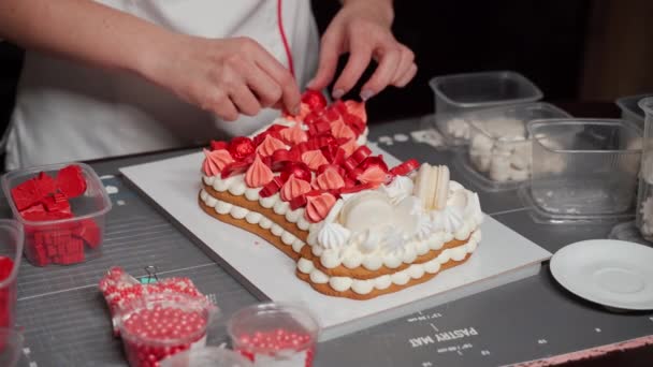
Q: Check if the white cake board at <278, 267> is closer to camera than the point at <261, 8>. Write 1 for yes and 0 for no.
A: 1
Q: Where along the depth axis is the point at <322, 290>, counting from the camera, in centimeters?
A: 119.3 cm
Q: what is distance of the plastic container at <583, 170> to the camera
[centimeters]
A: 136.1 cm
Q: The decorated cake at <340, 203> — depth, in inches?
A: 48.0 in
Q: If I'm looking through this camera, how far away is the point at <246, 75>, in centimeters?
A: 134.5 cm
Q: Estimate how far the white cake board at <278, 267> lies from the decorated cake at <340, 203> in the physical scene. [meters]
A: 0.083 m
